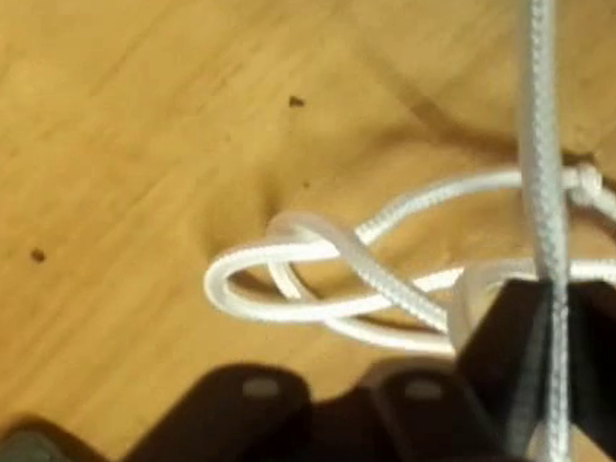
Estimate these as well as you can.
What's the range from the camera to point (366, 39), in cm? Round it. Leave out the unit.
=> 28
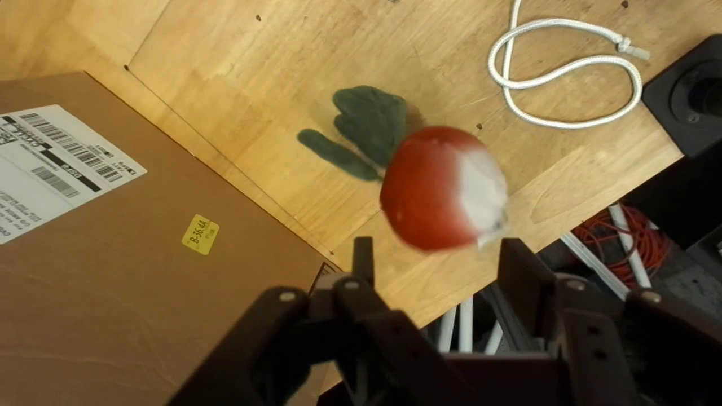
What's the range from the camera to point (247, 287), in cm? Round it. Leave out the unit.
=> 37
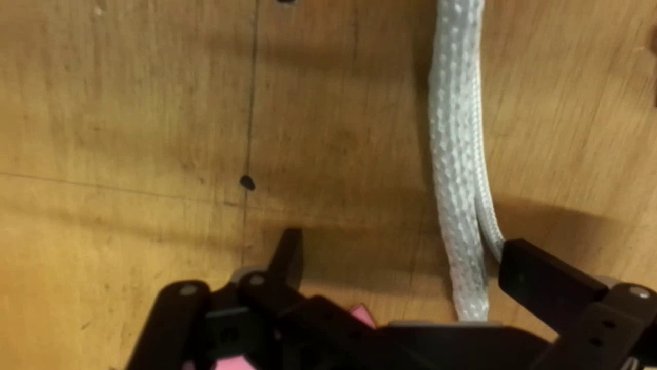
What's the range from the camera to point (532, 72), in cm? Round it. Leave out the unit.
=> 13
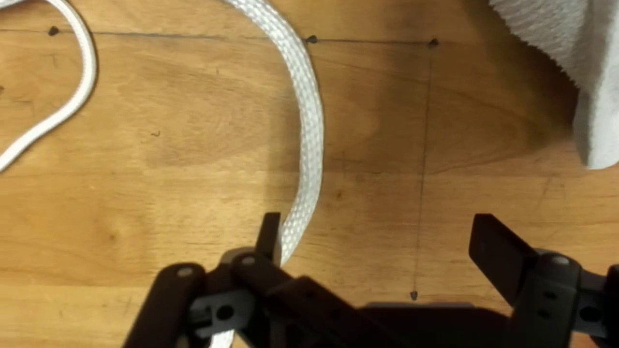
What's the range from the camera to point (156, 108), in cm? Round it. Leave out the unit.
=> 21
